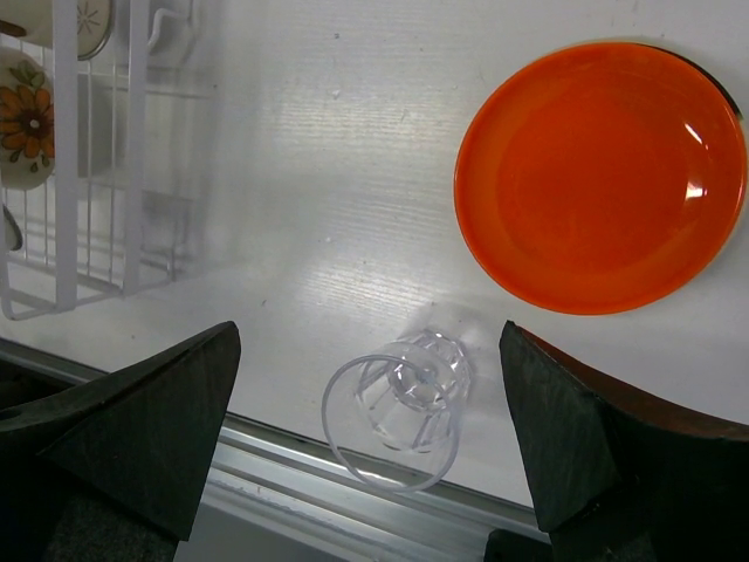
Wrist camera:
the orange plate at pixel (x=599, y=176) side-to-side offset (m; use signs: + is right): 0.134
